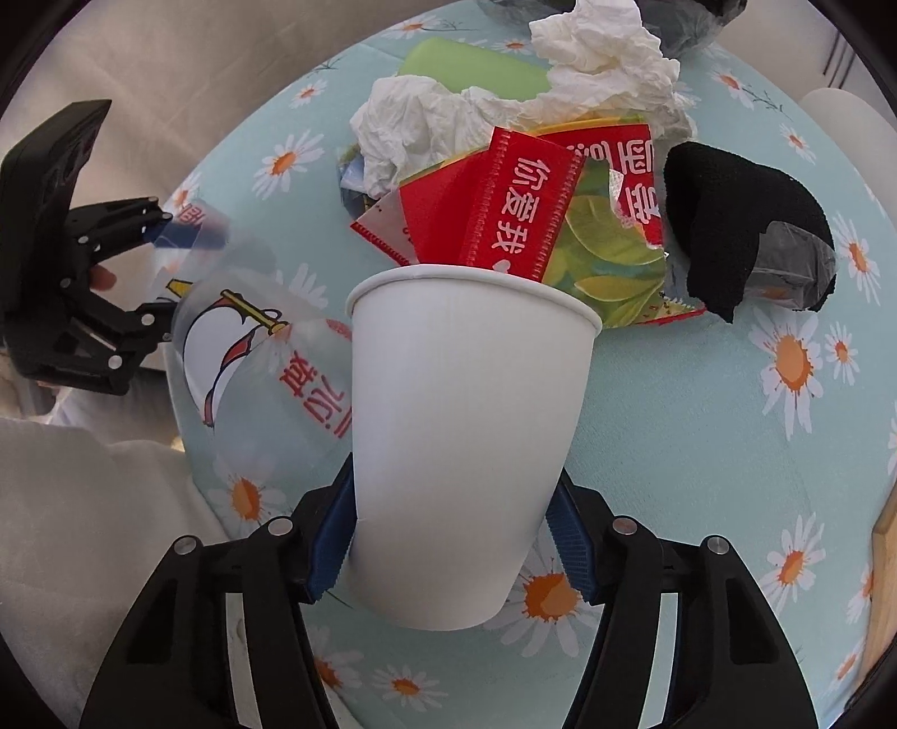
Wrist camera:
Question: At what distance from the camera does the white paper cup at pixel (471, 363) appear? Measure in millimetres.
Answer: 74 mm

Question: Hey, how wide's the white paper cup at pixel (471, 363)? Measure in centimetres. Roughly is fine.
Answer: 6 cm

